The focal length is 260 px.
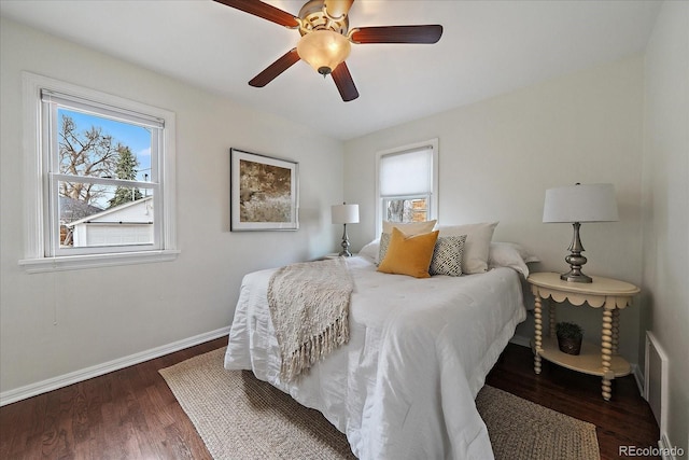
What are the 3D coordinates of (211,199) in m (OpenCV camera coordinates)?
(-1.33, -0.30, 2.64)

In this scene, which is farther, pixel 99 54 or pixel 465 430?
pixel 99 54

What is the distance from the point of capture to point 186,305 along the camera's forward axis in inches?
97.5

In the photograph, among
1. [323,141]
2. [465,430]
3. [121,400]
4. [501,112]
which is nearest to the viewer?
[465,430]

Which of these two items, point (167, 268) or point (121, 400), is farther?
point (167, 268)

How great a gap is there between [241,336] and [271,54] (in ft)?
6.85

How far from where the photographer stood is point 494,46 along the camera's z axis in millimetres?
1885

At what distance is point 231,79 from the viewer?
7.75 feet

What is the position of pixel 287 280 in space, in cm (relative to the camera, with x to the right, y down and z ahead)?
(-36, 32, 168)

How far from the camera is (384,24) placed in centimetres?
170

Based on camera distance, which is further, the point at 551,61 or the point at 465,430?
the point at 551,61

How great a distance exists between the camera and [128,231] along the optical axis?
220 cm

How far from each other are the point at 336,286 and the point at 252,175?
1.94 meters

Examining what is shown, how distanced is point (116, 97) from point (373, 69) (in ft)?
6.74

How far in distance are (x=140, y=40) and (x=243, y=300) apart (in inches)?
77.5

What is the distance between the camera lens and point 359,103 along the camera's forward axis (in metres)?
2.79

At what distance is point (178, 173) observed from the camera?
2.40 metres

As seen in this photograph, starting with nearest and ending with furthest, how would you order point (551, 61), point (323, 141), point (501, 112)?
point (551, 61), point (501, 112), point (323, 141)

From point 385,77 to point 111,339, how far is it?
3.10 m

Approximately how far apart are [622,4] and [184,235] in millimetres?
3507

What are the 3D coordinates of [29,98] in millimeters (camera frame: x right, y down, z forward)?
(-2068, -862, 1733)

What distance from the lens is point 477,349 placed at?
1312 millimetres

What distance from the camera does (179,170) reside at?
7.90 ft
